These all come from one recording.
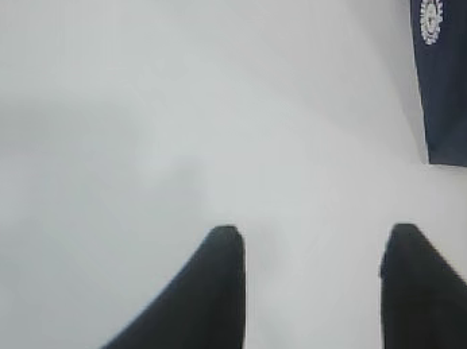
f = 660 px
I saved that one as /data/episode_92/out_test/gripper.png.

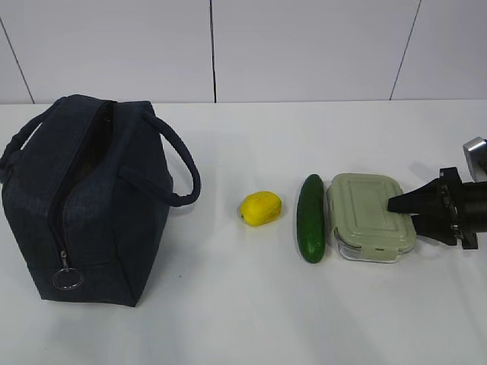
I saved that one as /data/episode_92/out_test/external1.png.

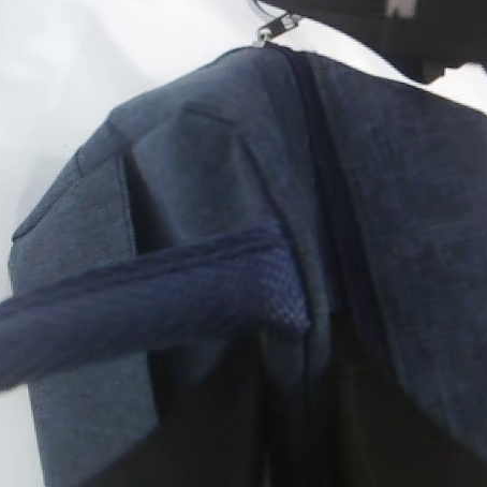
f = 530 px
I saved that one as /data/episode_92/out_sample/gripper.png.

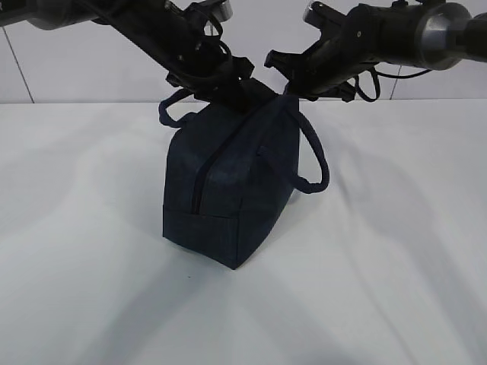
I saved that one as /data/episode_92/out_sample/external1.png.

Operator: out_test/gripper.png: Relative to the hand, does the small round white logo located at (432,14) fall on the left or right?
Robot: Right.
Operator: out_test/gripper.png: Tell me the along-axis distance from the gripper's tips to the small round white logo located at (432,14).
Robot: 28.4 cm.
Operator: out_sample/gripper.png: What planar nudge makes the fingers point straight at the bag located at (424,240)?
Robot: Right 2.5 cm / up 3.3 cm.
